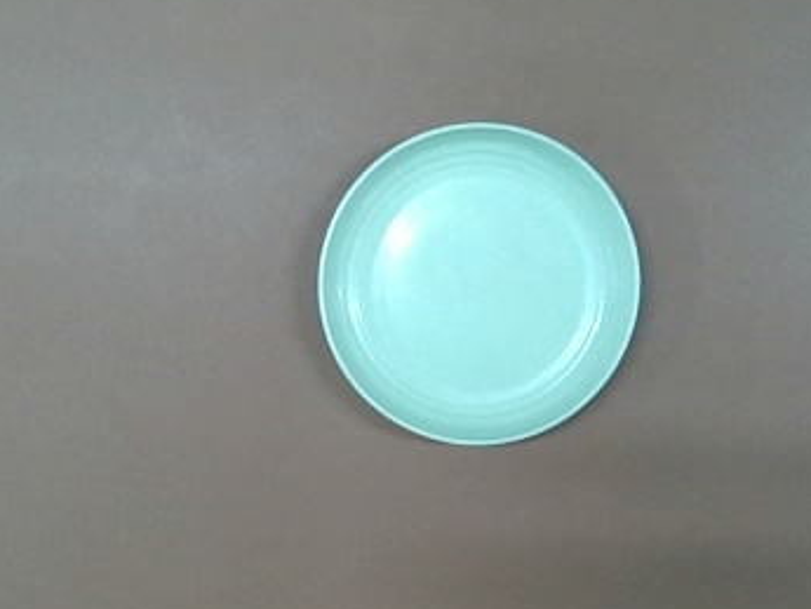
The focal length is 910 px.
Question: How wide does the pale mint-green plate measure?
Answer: Around 198 mm.

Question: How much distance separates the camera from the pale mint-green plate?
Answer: Around 584 mm.

